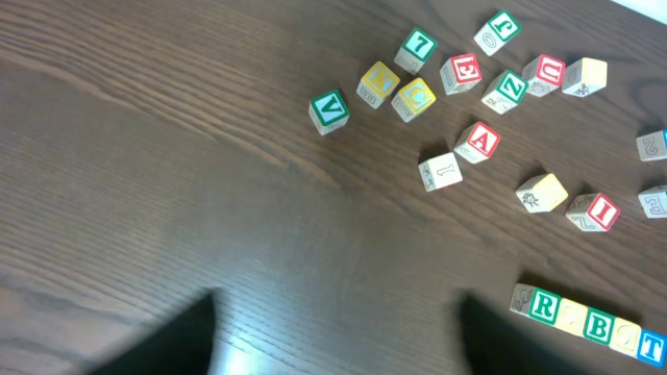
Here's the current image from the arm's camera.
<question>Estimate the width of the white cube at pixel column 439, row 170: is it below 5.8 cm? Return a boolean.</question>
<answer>true</answer>
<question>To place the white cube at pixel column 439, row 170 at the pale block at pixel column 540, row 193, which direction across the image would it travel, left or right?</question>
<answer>right</answer>
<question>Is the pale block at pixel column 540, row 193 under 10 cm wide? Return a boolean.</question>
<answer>true</answer>
